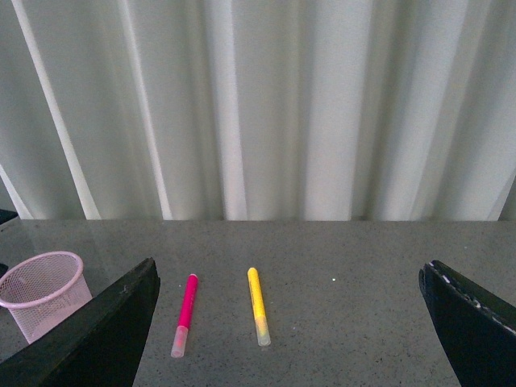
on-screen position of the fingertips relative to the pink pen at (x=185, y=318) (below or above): Above.
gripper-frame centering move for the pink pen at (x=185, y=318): 106 mm left and 283 mm down.
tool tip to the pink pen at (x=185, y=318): 369 mm.
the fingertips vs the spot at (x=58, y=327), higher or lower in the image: Higher.
